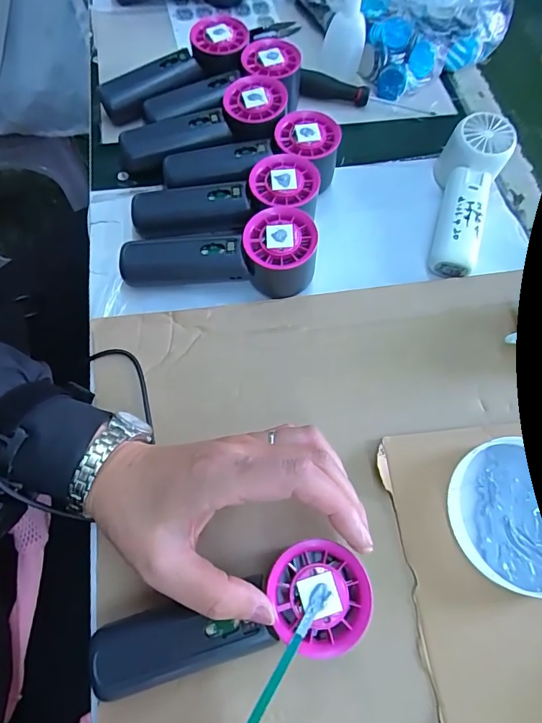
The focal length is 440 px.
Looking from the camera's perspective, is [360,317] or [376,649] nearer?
[376,649]

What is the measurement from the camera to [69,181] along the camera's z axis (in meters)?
0.892

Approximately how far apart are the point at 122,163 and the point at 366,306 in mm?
267

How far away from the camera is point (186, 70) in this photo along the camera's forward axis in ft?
1.386

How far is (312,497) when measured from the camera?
0.219 meters

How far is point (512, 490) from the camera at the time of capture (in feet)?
1.018

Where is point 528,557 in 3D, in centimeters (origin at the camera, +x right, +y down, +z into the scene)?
(17.3, 13.1, 29.6)

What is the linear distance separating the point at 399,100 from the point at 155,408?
1.363 feet

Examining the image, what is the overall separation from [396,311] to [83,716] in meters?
0.423

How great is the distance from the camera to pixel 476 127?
39.6cm

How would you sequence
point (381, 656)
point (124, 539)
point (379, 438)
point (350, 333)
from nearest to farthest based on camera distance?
point (124, 539) < point (381, 656) < point (379, 438) < point (350, 333)

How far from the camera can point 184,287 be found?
1.200 feet

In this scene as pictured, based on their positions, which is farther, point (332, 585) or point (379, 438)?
point (379, 438)

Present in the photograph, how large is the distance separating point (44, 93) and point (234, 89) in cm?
48.1

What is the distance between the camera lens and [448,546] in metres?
0.301

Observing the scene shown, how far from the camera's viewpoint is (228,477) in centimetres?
22.4

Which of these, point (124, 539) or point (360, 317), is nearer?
point (124, 539)

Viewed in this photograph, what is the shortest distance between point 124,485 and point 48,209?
4.447ft

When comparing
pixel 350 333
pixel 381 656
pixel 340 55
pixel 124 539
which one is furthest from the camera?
pixel 340 55

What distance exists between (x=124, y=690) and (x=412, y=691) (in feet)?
0.551

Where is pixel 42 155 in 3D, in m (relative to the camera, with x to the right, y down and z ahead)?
(-0.430, -0.387, 0.815)

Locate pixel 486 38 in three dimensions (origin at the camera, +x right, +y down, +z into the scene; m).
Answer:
(0.247, -0.369, 0.498)

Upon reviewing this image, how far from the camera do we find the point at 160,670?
0.780 ft
